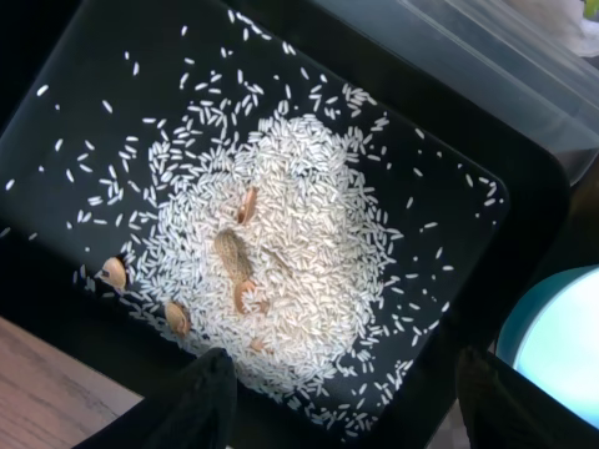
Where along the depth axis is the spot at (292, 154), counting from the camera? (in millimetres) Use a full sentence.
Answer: Measured from the camera, the spot at (292, 154) is 213 millimetres away.
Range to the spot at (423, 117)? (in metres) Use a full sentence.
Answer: The spot at (423, 117) appears at a camera distance of 0.201 metres.
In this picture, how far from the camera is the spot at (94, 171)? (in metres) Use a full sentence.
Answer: The camera is separated from the spot at (94, 171) by 0.222 metres.
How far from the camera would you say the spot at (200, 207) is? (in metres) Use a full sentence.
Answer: The depth of the spot at (200, 207) is 0.217 metres.
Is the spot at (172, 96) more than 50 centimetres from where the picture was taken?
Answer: No.
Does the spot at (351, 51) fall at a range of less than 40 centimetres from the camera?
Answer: Yes.
